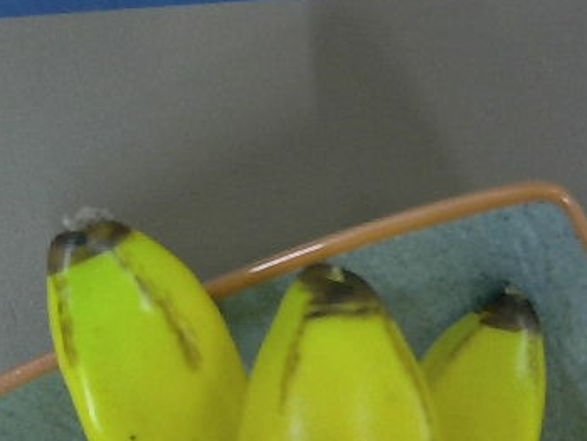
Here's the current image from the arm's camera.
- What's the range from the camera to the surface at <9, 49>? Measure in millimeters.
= 227
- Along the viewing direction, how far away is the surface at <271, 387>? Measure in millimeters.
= 142
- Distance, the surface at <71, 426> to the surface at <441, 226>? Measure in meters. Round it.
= 0.12
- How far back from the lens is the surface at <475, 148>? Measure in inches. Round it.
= 9
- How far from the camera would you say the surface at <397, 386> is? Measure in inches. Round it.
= 6
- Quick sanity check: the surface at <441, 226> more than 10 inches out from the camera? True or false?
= false
